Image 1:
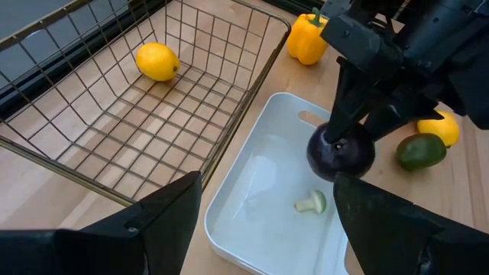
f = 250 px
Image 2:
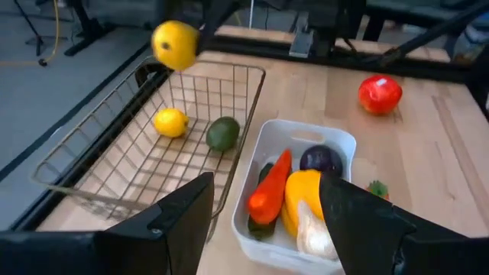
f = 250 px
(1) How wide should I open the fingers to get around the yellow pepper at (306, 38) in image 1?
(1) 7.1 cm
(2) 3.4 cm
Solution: 1
